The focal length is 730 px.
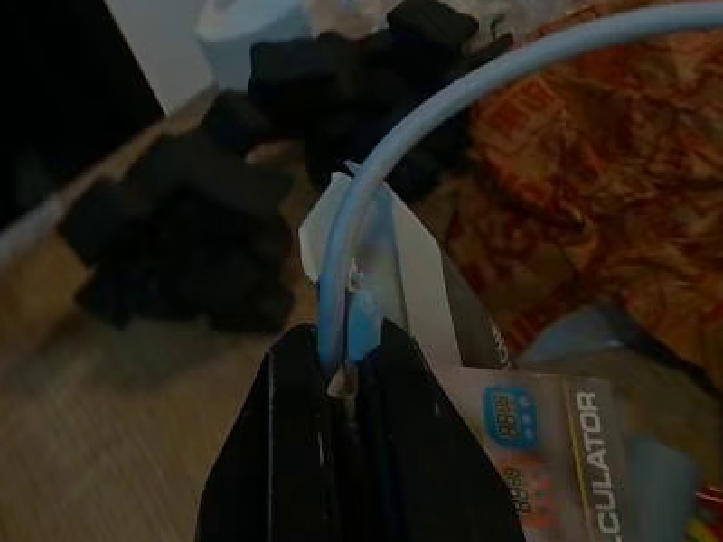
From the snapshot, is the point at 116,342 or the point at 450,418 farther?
the point at 116,342

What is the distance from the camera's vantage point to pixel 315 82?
277mm

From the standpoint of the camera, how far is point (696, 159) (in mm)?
220

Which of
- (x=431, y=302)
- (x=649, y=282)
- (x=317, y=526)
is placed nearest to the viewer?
(x=317, y=526)

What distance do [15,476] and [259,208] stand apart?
0.139 meters

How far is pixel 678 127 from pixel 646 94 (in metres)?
0.015

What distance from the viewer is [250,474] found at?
0.075 m

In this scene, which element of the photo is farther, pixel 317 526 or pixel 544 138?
pixel 544 138

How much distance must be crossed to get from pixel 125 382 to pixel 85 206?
0.073 meters

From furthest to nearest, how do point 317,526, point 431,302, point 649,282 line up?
point 649,282
point 431,302
point 317,526

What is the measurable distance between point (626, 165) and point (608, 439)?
0.136 meters

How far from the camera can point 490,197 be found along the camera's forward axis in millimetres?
254

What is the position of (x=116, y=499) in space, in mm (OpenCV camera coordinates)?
(-85, 80, 251)

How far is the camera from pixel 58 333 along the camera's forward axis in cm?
31.5

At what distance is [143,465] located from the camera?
259 millimetres

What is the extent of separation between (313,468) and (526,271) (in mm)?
176

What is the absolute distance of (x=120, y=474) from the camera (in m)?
0.258

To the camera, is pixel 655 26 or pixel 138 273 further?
pixel 138 273

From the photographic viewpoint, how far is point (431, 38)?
0.921 feet

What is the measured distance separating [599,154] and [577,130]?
1.1 centimetres

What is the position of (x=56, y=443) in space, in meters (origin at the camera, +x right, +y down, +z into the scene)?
(-0.117, 0.066, 0.273)

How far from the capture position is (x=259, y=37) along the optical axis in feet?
1.255

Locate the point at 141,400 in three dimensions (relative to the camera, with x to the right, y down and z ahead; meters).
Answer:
(-0.085, 0.050, 0.279)
